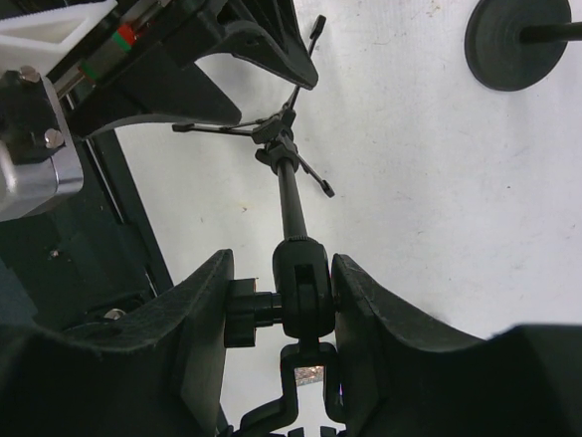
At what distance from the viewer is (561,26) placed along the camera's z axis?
0.358 metres

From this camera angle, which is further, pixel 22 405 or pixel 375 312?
pixel 375 312

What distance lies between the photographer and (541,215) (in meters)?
0.516

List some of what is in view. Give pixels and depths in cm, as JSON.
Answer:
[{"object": "tripod legs", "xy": [274, 137], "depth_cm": 25.7}]

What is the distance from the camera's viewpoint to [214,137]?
0.417 m

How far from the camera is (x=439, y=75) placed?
16.77 inches

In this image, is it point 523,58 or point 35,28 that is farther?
point 523,58

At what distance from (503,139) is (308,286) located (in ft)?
1.492

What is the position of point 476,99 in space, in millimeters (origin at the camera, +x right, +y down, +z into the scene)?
(211, -136, 442)

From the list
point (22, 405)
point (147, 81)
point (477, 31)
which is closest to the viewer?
point (22, 405)

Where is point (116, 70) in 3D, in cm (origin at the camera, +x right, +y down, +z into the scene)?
(-6.7, -5.7, 14.8)

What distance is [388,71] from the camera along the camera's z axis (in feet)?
1.367

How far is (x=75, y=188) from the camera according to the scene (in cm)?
12.9

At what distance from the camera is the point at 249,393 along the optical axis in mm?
61

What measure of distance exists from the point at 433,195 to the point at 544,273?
226 mm

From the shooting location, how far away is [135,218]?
17.51 inches

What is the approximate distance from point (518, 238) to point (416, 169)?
0.189m

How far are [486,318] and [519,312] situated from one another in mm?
52
